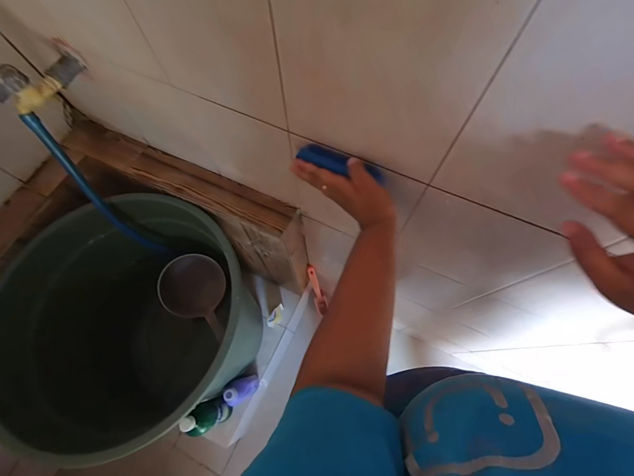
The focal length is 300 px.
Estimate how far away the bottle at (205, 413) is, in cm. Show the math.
Opposite edges: (180, 431), (226, 403)
Actual size ≈ 15.1 cm
Size in the image = sqrt((226 - 180)^2 + (431 - 403)^2) = 54 px
Distance = focal length * actual size / size in the image = 300 * 15.1 / 54 = 83.9 cm
